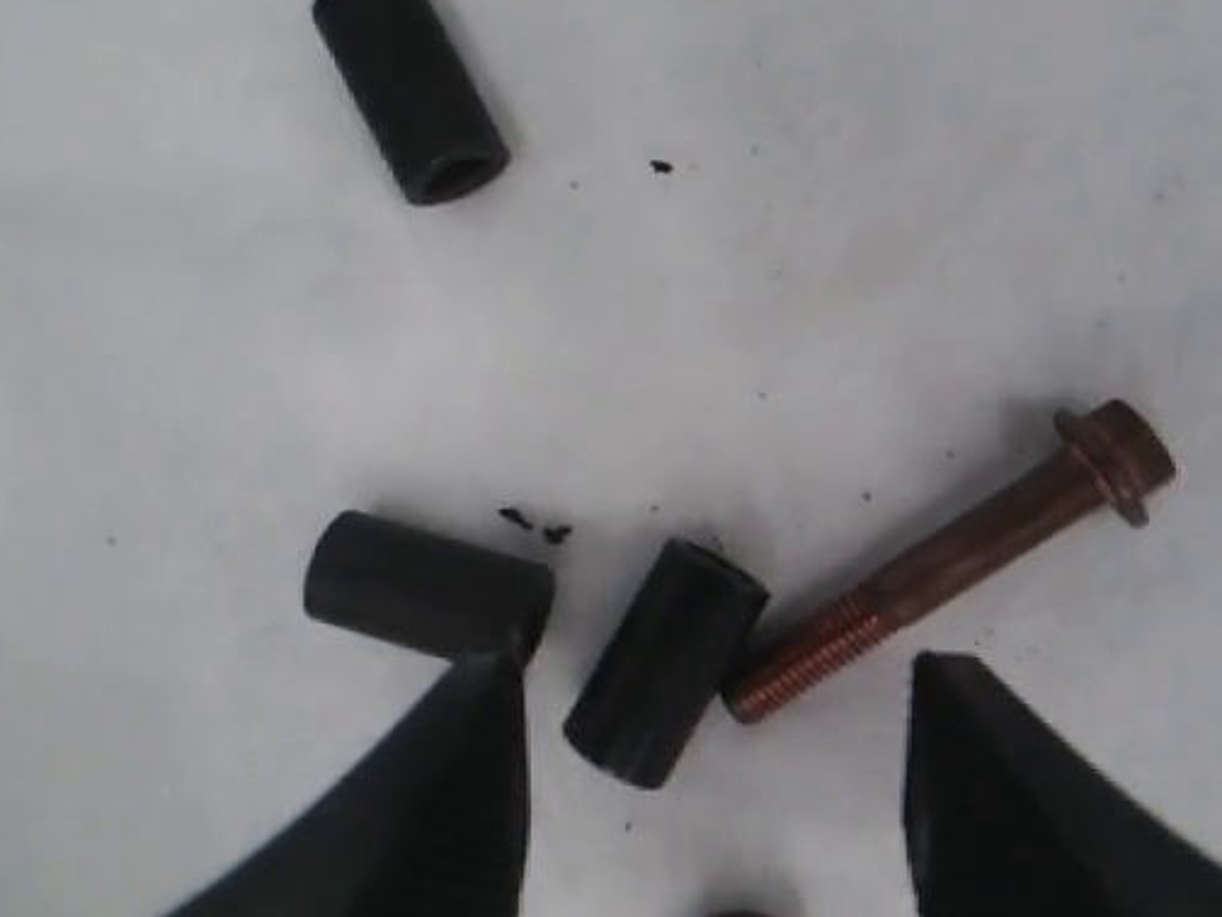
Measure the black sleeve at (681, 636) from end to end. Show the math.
Real size ≈ 3.3 cm
Endpoints: (604, 769), (725, 561)
Size in pixels = √((725 - 604)² + (769 - 561)²) = 241 px
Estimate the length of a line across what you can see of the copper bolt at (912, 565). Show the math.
Real size ≈ 6.5 cm
Endpoints: (751, 649), (1158, 438)
Size in pixels = √((1158 - 751)² + (649 - 438)²) = 458 px
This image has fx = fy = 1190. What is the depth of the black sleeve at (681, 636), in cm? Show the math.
Depth = focal length · real size / size in pixels = 1190 · 3.3 / 241 = 16.3 cm
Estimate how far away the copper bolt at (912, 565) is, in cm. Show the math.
Depth = focal length · real size / size in pixels = 1190 · 6.5 / 458 = 16.9 cm
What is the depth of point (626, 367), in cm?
17.9
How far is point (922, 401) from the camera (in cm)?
17.6
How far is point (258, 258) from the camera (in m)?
0.18
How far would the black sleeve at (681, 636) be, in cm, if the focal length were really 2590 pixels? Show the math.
Depth = focal length · real size / size in pixels = 2590 · 3.3 / 241 = 35.5 cm
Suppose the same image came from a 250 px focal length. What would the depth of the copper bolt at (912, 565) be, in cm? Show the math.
Depth = focal length · real size / size in pixels = 250 · 6.5 / 458 = 3.5 cm
